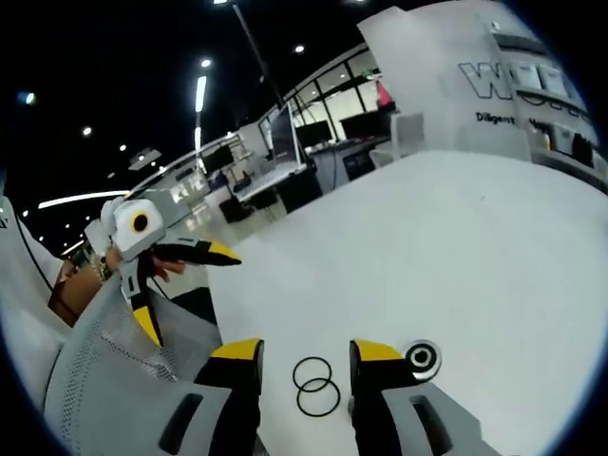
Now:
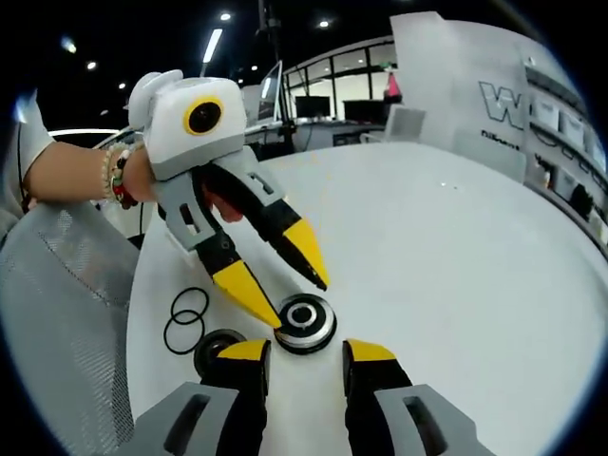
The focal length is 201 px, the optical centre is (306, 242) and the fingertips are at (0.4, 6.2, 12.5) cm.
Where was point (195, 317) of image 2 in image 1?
[324, 383]
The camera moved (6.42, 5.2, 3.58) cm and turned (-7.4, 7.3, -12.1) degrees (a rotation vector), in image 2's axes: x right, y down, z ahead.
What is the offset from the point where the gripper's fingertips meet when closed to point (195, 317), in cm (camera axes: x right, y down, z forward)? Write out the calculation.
In image 1: (324, 383)
Lens distortion: too large to triangulate
Depth by eye ~ 14.6 cm
Right of the camera ~ -9.6 cm
Down from the camera ~ 6.5 cm
From the fingertips = (right, down, depth) - fingertips = (-9.6, 6.5, 14.6) - (0.4, 6.2, 12.5) = (-10.0, 0.3, 2.1) cm
Would closing now pinch that exact spot? no
